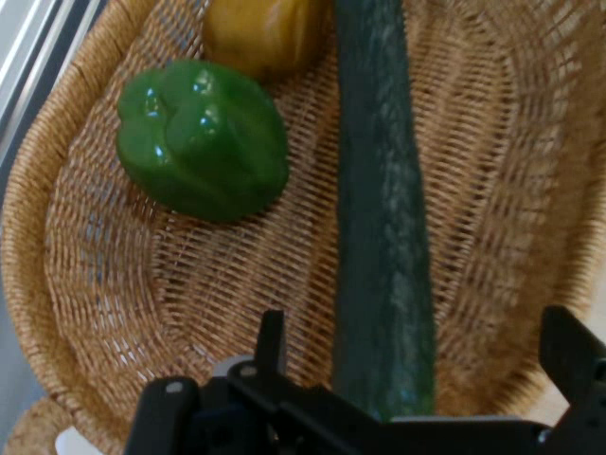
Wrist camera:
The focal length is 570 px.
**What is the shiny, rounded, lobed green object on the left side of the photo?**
It is a green bell pepper.

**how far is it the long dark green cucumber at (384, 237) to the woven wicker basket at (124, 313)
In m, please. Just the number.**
0.155

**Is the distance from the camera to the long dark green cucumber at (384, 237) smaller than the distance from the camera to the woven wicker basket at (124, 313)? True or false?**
True

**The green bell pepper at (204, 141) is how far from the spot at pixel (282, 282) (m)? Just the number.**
0.093

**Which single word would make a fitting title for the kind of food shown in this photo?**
Vegetables

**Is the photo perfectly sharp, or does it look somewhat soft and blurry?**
Somewhat soft and blurry

